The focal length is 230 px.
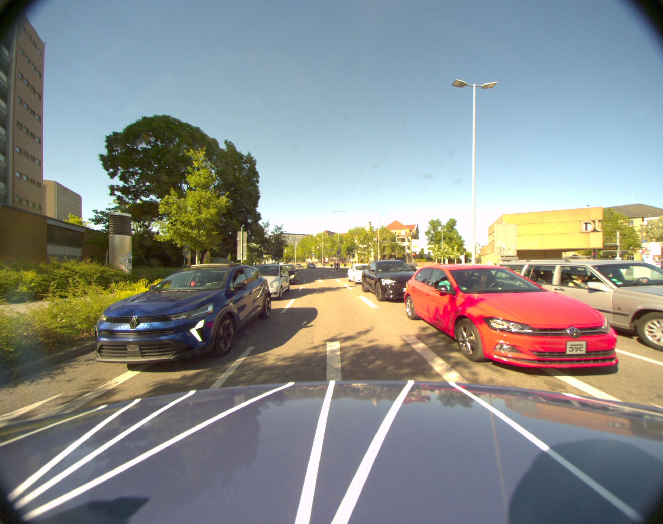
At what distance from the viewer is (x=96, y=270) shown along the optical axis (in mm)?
11826

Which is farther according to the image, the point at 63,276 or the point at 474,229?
the point at 474,229

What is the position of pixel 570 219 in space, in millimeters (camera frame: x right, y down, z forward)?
(27967, -5312, 27418)

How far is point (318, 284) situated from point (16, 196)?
154 feet

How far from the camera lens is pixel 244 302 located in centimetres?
509

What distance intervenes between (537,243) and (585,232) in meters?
4.42

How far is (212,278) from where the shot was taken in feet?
15.9

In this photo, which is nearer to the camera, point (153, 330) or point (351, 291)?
point (153, 330)

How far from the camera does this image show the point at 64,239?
20.2 meters

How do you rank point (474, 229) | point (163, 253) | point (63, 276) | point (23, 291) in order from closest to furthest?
point (23, 291) < point (63, 276) < point (474, 229) < point (163, 253)

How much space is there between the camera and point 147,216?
1169 inches

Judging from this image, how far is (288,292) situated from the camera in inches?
509

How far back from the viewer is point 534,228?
28891 millimetres

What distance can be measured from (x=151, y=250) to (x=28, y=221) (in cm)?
1860

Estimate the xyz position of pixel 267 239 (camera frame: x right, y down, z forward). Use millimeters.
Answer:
(-6014, -2334, 21620)

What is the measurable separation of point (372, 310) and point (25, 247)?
2344cm

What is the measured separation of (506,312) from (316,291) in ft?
36.6

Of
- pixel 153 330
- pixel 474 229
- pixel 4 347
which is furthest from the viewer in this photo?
pixel 474 229

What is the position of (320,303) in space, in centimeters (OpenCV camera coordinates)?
(-49, 162, 963)

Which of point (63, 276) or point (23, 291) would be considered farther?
point (63, 276)

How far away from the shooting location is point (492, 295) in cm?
474

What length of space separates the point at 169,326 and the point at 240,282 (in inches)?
130

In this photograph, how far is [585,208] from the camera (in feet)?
88.1
